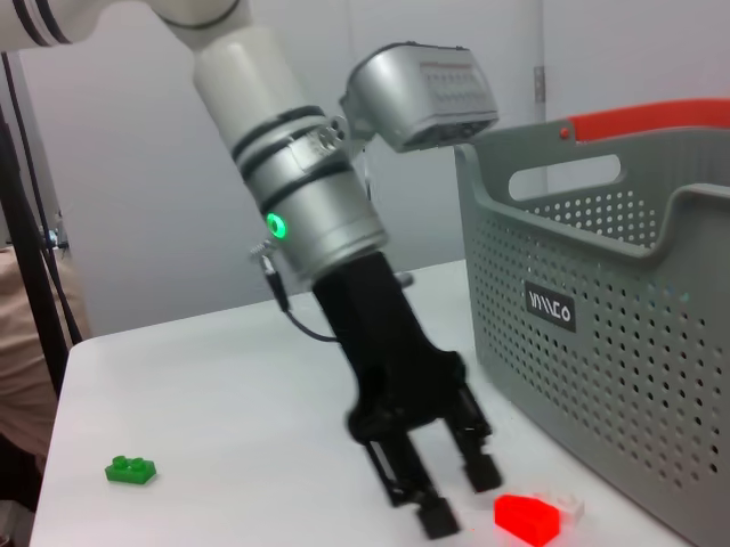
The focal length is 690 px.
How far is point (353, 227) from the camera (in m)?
0.388
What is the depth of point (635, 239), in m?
0.646
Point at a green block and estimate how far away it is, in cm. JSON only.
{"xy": [132, 470], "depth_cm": 49.1}
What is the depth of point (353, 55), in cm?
89.9
